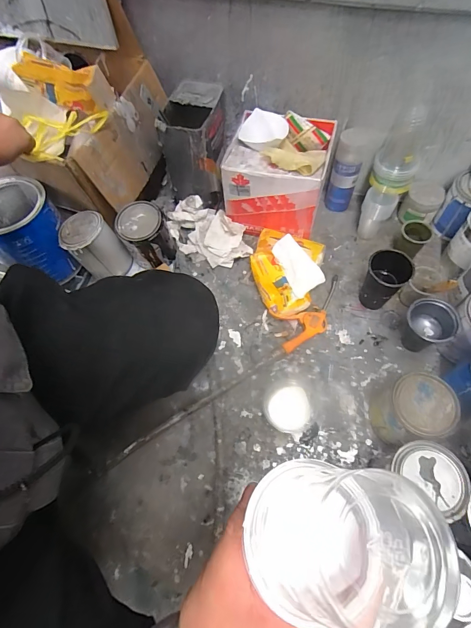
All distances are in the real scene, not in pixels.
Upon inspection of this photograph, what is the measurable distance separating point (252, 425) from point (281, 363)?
14.7cm

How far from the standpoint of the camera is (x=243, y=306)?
0.82 meters

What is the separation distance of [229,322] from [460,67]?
2.173 feet

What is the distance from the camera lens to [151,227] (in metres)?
0.76

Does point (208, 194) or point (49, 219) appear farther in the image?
point (208, 194)

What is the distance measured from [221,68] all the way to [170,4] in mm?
147

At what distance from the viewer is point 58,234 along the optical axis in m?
0.76

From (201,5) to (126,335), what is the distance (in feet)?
2.27

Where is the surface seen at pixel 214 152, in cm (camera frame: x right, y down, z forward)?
(-4.8, -38.1, 80.5)

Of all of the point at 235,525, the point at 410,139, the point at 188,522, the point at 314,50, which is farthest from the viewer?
the point at 410,139

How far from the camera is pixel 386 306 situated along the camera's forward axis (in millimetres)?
794

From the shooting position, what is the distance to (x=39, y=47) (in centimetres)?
74.2

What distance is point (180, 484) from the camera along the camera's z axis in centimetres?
64.4

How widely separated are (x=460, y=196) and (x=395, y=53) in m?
0.33

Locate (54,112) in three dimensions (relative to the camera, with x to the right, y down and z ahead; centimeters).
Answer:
(-36.3, -40.5, 68.8)

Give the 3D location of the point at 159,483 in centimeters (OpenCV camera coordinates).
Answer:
(-14.3, 32.0, 64.6)

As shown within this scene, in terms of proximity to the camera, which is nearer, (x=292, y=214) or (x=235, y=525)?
(x=235, y=525)

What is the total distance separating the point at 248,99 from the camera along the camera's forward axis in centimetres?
81.5

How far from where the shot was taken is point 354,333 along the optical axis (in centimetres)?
77.1

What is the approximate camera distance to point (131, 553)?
0.60 m

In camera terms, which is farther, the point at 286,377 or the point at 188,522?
the point at 286,377

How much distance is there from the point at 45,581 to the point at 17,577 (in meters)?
0.03

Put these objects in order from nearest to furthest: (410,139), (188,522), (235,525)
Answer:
(235,525), (188,522), (410,139)
